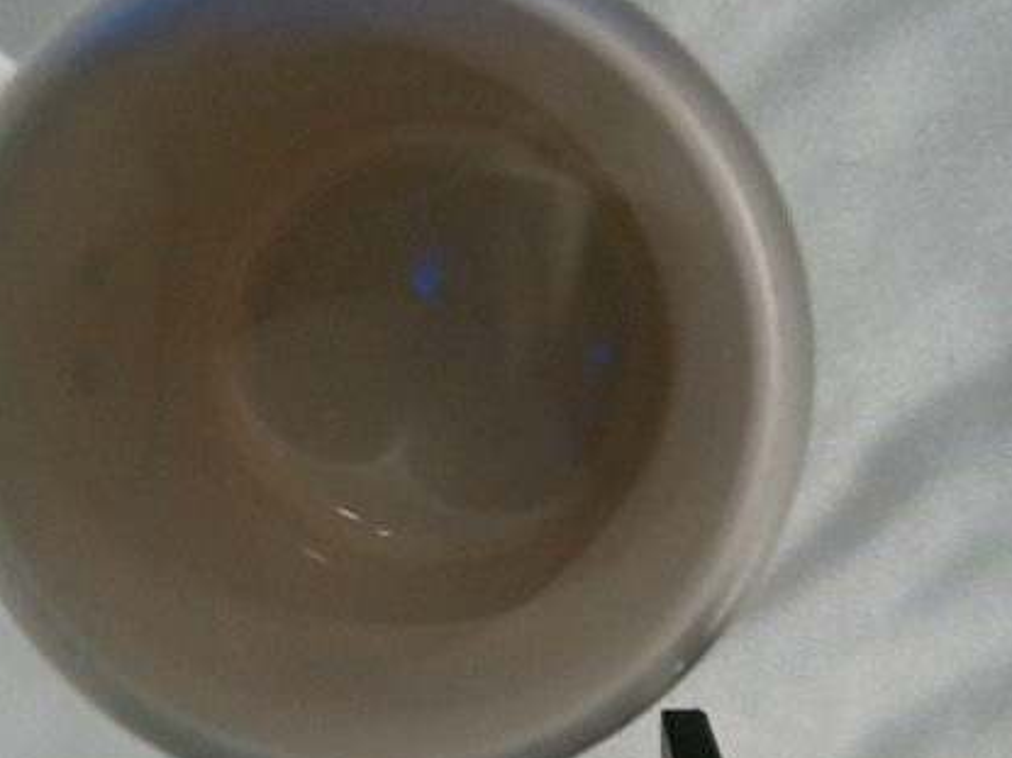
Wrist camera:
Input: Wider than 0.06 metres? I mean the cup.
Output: Yes.
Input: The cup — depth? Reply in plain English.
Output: The depth is 0.180 metres.
